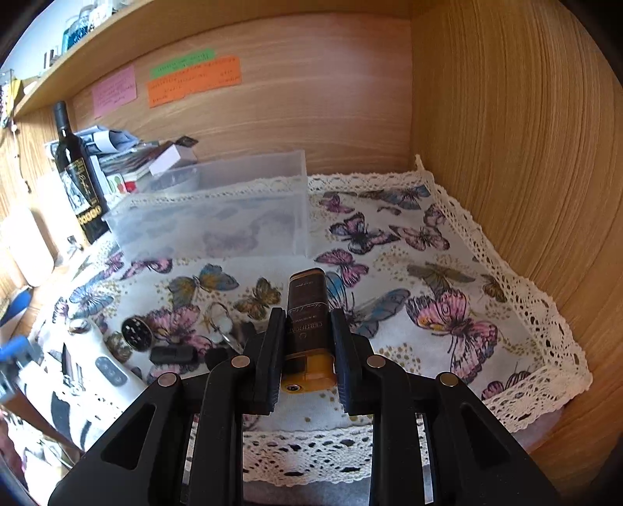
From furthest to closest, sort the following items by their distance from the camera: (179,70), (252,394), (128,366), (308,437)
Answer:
(179,70) → (128,366) → (308,437) → (252,394)

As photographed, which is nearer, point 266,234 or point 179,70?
point 266,234

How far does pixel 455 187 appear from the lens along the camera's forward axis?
0.271 metres

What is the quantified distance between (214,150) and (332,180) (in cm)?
24.7

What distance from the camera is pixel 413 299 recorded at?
17.2 centimetres

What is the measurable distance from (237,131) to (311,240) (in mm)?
291

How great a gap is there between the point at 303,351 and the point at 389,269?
0.156m

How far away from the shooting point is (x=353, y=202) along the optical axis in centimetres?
33.9

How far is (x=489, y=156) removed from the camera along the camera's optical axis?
187 mm

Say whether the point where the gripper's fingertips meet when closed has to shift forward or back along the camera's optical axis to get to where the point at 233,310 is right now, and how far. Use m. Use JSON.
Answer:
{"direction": "forward", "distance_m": 0.073}

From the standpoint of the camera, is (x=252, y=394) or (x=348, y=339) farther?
(x=348, y=339)

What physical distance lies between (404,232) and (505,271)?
0.134 m

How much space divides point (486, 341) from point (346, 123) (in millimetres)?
408

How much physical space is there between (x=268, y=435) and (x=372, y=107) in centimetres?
48.1

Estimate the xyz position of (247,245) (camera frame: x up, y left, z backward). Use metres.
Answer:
(0.013, 0.062, -0.251)

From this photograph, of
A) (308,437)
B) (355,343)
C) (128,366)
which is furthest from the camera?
(128,366)

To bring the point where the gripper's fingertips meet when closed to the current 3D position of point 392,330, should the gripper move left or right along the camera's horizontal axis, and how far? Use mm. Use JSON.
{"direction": "right", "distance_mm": 59}

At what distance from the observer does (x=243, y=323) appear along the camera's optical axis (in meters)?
0.189

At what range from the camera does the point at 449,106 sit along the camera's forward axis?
0.781 ft

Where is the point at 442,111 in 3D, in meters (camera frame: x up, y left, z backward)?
(0.213, -0.199, -0.259)

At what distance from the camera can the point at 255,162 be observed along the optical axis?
1.124 ft

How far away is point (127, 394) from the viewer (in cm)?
11.4

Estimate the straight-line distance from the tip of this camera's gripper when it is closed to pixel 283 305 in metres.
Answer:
0.079

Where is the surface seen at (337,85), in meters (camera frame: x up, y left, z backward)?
(0.308, -0.056, -0.347)

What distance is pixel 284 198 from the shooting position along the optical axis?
0.701ft

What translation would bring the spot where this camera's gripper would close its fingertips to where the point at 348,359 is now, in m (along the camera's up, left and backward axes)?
(0.003, -0.013, 0.055)

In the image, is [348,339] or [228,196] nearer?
[348,339]
